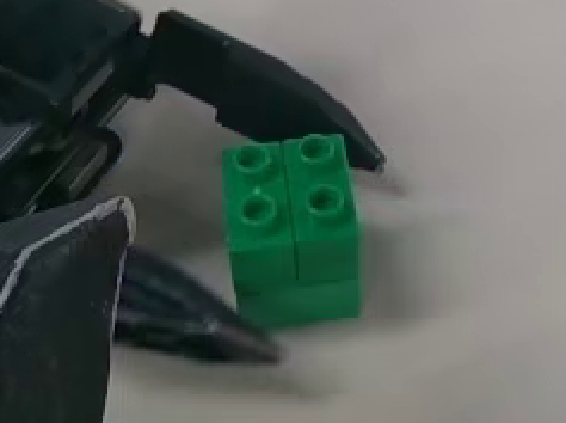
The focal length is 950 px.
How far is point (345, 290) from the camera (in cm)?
23.2
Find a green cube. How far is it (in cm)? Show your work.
Position in the image: (261, 235)
Opposite edges: (248, 147), (266, 289)
Apparent size = √((266 − 248)² + (289 − 147)²) = 143 px
Physical size ≈ 3.5 cm
Depth = focal length × physical size / apparent size = 950 × 3.5 / 143 = 23.3 cm
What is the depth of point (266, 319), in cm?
23.6
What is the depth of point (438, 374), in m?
0.23
